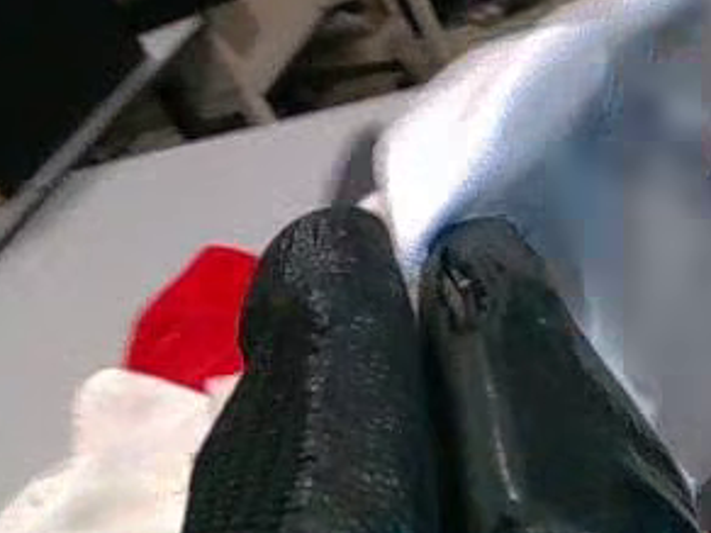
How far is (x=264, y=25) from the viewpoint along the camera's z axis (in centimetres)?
117.7

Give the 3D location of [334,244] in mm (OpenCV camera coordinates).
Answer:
(-2, -2, 82)

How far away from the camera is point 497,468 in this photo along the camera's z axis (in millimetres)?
62

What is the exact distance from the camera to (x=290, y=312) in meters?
0.075

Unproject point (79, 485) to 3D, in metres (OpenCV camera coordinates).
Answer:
(-0.121, 0.096, 0.438)

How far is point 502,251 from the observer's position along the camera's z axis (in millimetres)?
82

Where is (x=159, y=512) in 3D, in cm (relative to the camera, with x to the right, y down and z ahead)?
(-7.0, 8.7, 35.8)

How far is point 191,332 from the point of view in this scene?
54.4 cm

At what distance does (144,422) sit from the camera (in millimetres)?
450

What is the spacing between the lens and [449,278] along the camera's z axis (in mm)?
80

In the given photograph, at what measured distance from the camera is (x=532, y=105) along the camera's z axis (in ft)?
0.342

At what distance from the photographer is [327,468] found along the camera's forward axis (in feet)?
0.201

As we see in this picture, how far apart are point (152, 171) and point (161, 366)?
1.031 feet
